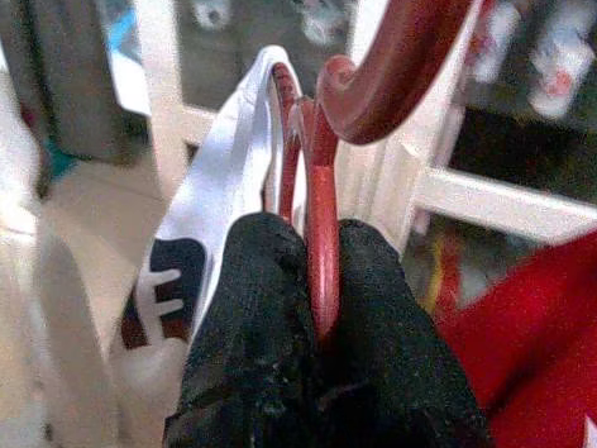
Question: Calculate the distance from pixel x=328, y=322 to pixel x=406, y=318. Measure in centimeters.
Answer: About 1.0 cm, straight-line.

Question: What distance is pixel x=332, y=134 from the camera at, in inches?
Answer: Estimated at 2.9 in.

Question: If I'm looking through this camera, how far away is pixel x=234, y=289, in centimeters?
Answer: Its depth is about 7.0 cm.

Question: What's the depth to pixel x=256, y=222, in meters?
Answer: That's 0.085 m.

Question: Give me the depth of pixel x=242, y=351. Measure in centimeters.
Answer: Close to 6.2 cm.

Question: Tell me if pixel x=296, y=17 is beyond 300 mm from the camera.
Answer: yes

